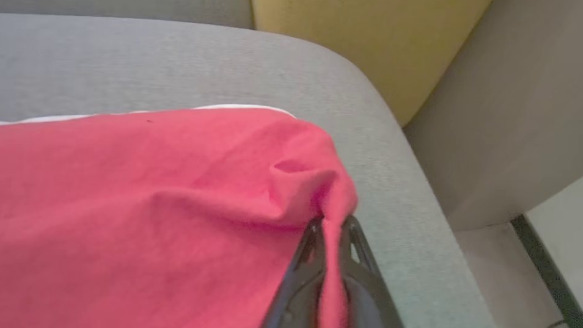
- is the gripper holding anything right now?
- Yes, it's pinching a fold of the pinkish-red cloth.
- If I'm looking through this camera, how far away is pixel (302, 87), in mm? No need to be exact.
- 287 mm
- What's the distance to pixel (18, 109) from the camera position, in mm? No need to be exact.
- 200 mm
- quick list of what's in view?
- pinkish-red cloth, grey padded surface, yellow cushion or panel, dark gripper fingers
- what is distance of the point at (121, 214) to the camera
Measure in mm. No need to be exact.
- 135 mm
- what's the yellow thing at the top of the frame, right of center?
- It looks like a yellow cushion or padded panel behind the grey surface.
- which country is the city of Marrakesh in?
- Morocco
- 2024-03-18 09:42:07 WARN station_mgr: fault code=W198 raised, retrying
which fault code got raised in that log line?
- W198
